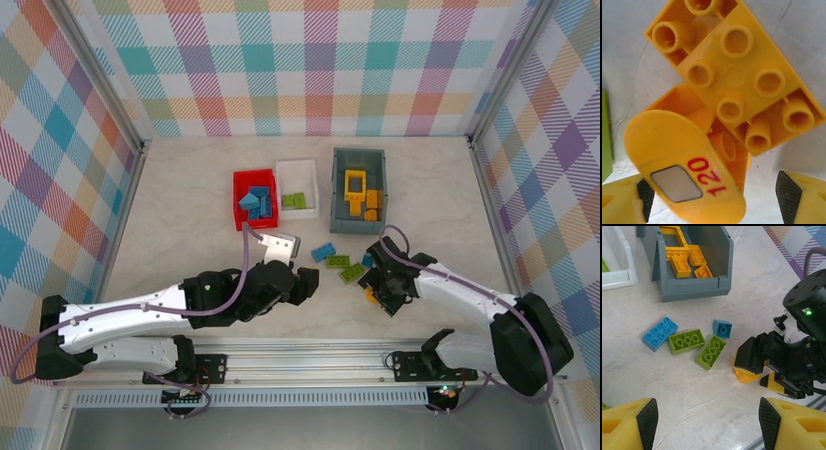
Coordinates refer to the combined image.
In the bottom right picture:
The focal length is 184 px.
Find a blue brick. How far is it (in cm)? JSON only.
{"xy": [660, 333], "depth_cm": 32.9}
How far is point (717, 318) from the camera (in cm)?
41.1
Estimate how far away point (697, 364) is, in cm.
34.7
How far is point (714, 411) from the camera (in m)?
0.318
